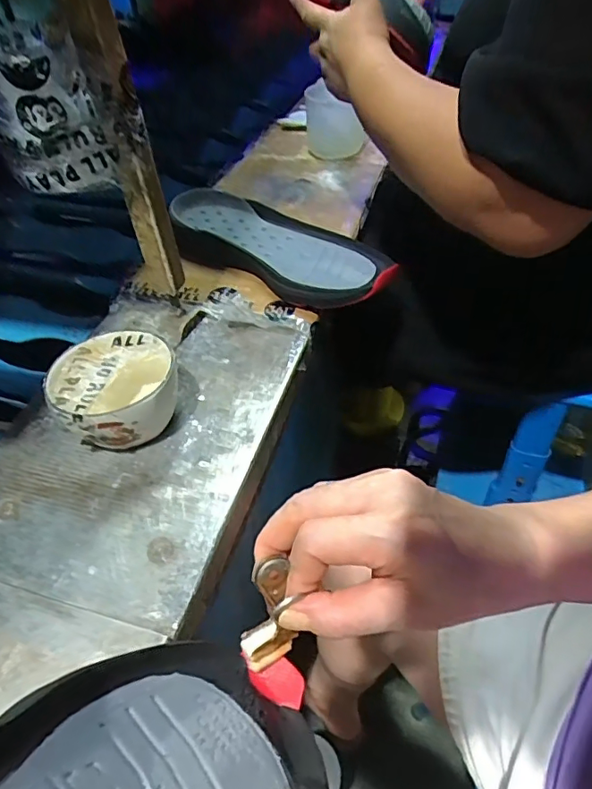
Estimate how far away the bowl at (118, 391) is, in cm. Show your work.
Endpoints: (43, 390), (177, 390)
Actual size ≈ 12.0 cm
Size in pixels = 177 - 43 = 134 px
Focal length ≈ 510 px
Depth = focal length × actual size / size in pixels = 510 × 12.0 / 134 = 45.7 cm
